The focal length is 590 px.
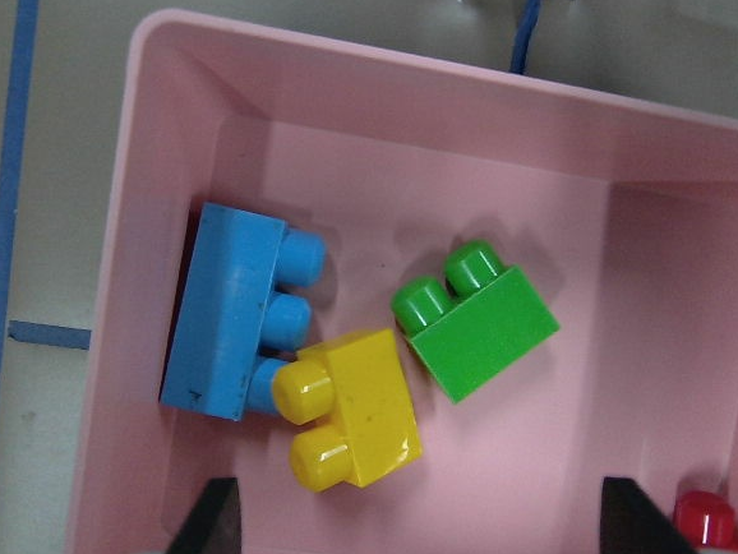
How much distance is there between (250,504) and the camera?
311 mm

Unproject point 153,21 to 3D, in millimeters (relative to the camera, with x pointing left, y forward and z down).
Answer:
(72, 198, -85)

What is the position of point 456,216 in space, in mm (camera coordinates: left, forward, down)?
(-46, 311, -32)

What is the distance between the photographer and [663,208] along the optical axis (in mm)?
317

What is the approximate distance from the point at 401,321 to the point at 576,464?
0.13 m

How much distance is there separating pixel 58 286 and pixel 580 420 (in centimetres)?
28.3

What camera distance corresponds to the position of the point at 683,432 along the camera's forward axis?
32.5 centimetres

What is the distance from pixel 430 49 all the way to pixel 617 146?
0.365 feet

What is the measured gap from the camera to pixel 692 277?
1.050ft

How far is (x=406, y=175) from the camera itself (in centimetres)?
30.8

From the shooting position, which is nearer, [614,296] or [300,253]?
[300,253]

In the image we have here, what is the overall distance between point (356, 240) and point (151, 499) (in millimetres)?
161

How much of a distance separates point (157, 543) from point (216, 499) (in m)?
0.20

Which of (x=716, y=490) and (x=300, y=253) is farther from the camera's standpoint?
(x=716, y=490)

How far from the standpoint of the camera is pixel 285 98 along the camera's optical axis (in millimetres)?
264

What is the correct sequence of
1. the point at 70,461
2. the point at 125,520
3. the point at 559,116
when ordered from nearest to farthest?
the point at 559,116 → the point at 125,520 → the point at 70,461

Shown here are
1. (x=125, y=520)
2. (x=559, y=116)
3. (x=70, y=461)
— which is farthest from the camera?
(x=70, y=461)

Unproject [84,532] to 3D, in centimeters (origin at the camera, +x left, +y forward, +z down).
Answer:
(10.2, 21.4, 9.2)

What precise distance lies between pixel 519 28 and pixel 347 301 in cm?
16.9

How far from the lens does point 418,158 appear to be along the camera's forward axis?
308 mm

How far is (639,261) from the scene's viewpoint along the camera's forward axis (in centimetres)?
31.8

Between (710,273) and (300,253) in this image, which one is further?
(710,273)

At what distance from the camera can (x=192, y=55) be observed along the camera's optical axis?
0.22m
